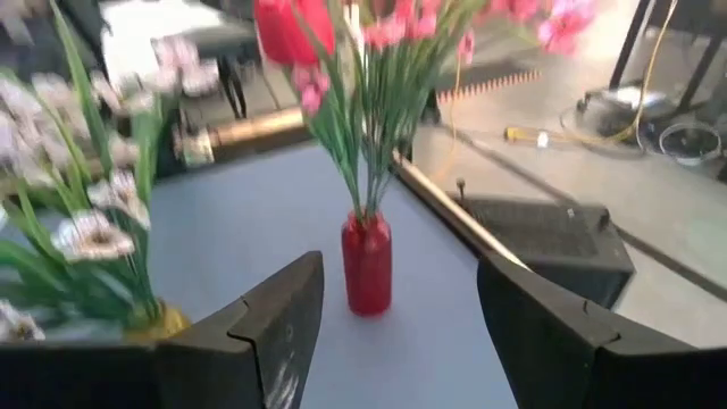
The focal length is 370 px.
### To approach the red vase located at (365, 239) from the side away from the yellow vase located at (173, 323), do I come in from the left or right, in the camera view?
right

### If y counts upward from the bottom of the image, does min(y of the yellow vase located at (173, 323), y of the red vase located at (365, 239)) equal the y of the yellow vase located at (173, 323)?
yes

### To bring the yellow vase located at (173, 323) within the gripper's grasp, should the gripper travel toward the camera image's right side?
no

